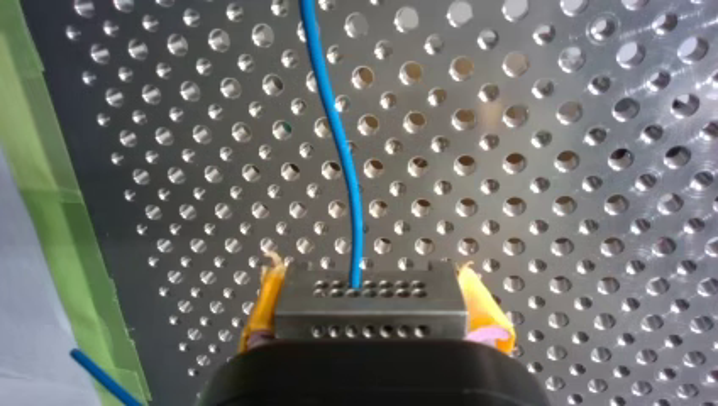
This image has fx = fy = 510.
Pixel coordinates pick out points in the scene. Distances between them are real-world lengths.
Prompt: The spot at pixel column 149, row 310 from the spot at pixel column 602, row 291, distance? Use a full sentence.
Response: The spot at pixel column 149, row 310 and the spot at pixel column 602, row 291 sit about 24.4cm from each other.

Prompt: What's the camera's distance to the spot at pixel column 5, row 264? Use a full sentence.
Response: Judging by eye, the spot at pixel column 5, row 264 is 31.5cm from the camera.

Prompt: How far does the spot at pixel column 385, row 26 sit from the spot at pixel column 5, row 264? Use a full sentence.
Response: The vector from the spot at pixel column 5, row 264 to the spot at pixel column 385, row 26 has a length of 27.6cm.

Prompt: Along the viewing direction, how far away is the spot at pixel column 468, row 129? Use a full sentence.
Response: The camera sees the spot at pixel column 468, row 129 at a depth of 21.2cm.

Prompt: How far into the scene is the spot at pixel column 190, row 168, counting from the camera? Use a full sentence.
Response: The spot at pixel column 190, row 168 sits 24.9cm from the camera.

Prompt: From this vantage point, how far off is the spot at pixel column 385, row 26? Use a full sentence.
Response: The camera sees the spot at pixel column 385, row 26 at a depth of 20.0cm.

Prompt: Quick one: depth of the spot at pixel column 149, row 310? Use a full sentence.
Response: The distance from the camera to the spot at pixel column 149, row 310 is 30.1cm.

